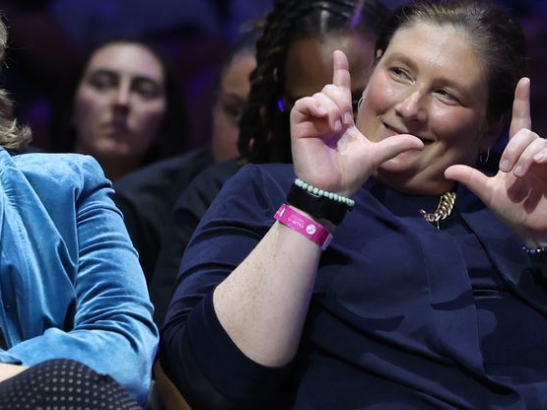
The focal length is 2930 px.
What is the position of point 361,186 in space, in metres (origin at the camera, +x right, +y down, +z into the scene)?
(0.13, -0.03, 4.30)

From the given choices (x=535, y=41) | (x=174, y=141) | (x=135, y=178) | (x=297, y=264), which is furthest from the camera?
(x=535, y=41)

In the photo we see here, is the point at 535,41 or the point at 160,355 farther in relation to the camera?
the point at 535,41

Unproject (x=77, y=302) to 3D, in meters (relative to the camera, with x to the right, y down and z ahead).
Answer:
(-0.30, 0.15, 4.49)

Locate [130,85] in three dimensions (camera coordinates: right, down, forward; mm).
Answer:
(-389, -326, 7980)

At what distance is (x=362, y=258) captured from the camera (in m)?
4.29

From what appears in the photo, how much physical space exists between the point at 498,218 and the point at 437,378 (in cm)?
29

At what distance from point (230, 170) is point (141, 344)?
5.65 ft

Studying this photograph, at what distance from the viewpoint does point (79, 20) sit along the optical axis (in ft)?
34.9

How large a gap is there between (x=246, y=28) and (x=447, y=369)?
280 cm

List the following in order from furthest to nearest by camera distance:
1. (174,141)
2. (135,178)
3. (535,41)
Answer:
(535,41) → (174,141) → (135,178)

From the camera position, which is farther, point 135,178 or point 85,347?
point 135,178

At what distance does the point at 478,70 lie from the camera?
452 cm

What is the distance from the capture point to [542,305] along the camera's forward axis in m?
4.36

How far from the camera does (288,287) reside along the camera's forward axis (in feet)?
13.2

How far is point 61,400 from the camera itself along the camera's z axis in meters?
3.65

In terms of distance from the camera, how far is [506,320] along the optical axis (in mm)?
4327

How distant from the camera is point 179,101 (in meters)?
8.14

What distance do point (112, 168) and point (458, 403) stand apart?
12.8ft

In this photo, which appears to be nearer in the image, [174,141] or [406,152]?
[406,152]

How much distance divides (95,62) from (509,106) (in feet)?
11.8

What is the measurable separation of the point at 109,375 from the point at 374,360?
0.46 metres

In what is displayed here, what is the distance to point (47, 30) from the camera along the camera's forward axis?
10.4 meters
